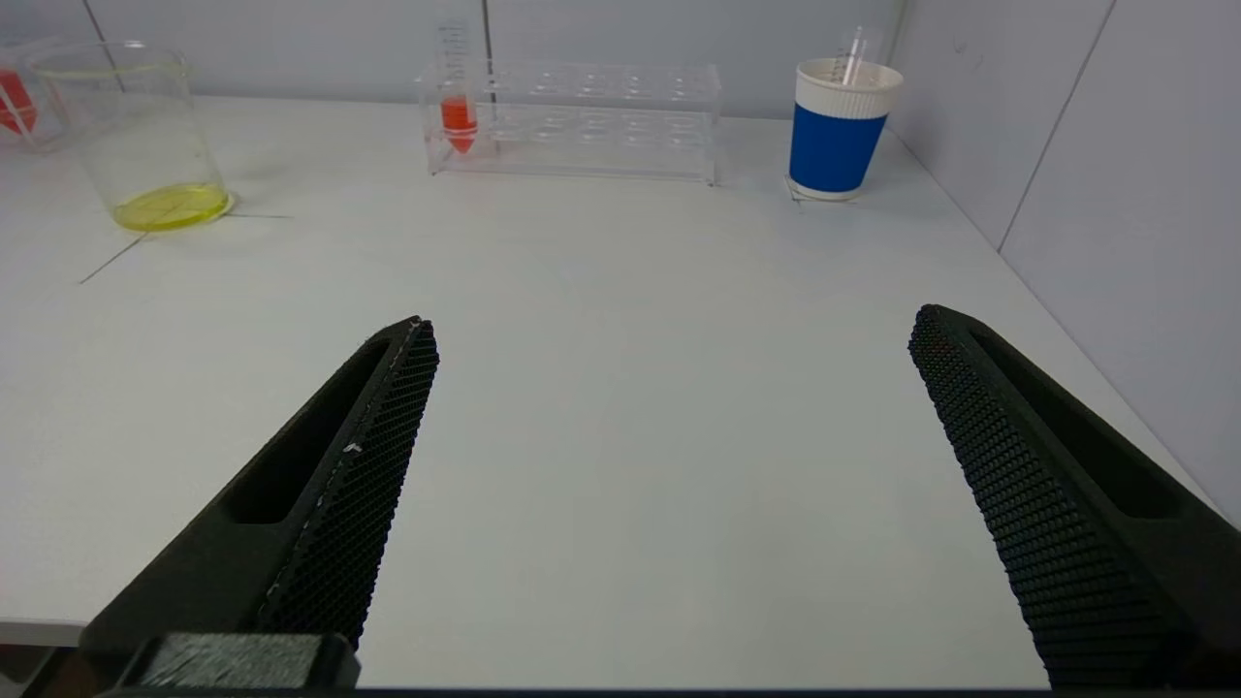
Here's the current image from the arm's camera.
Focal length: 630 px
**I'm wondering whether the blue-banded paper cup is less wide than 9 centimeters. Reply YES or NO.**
YES

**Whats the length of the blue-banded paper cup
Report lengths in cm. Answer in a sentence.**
That's around 8.9 centimeters.

